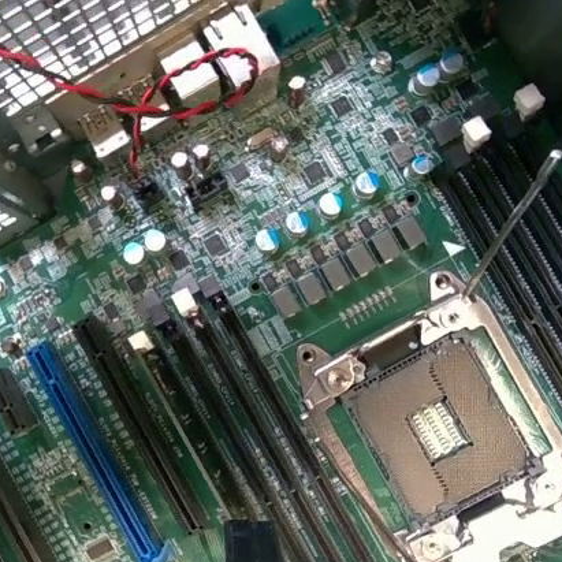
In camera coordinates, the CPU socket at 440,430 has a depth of 7.9 in.
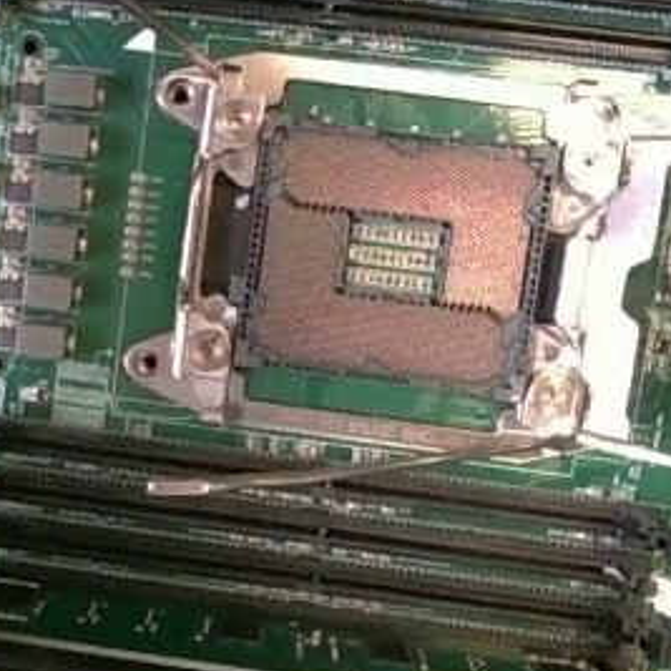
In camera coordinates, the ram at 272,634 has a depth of 7.9 in.
